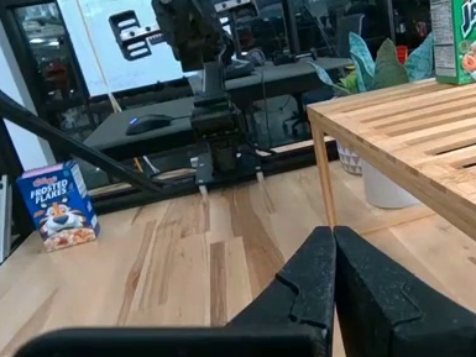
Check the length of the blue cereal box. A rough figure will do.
12 cm.

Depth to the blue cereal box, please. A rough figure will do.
58 cm.

